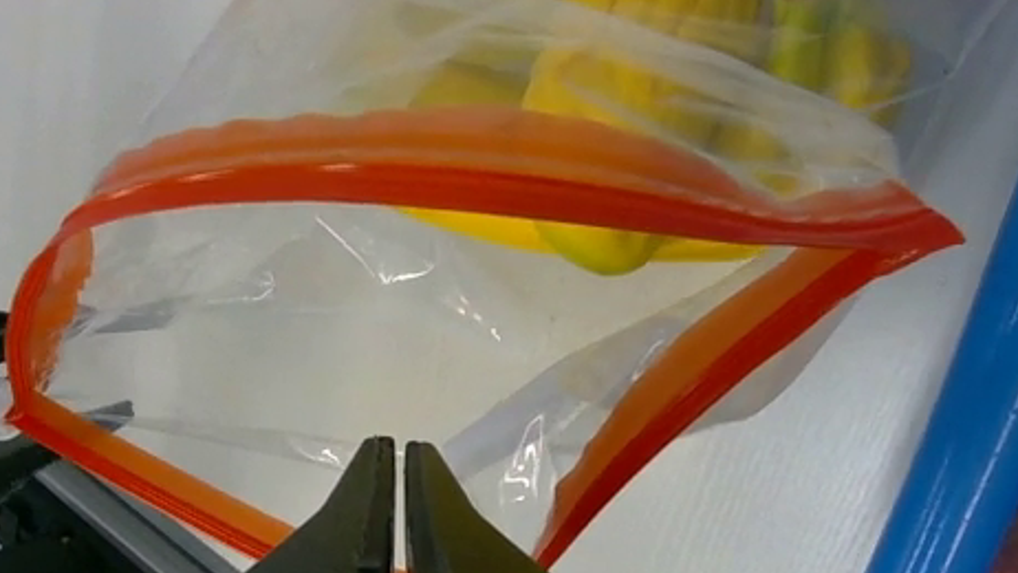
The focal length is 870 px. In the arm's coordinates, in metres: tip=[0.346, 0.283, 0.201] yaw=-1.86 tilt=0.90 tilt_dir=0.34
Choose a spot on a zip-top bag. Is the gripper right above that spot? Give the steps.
Zip-top bag: pixel (358, 303)
Where the gripper would land: (733, 315)
Gap right in the picture ≈ -0.167 m
Gap up in the picture ≈ -0.008 m
Picture right, in the arm's axes = (cos(yaw), sin(yaw)) = (cos(-1.86), sin(-1.86)) = (-0.285, -0.958)
Picture up, in the arm's axes = (-sin(yaw), cos(yaw)) = (0.958, -0.285)
Move = gap right × picture right + gap up × picture up = -0.167 × (-0.285, -0.958) + (-0.008) × (0.958, -0.285) = (0.040, 0.162) m
Target = tip + move = (0.346, 0.283) + (0.040, 0.162) = (0.386, 0.445) m
Distance to move = √(0.040² + 0.162²) = 0.167 m
Lined up (within 0.02 m)? 0.167 ≥ 0.02, so no
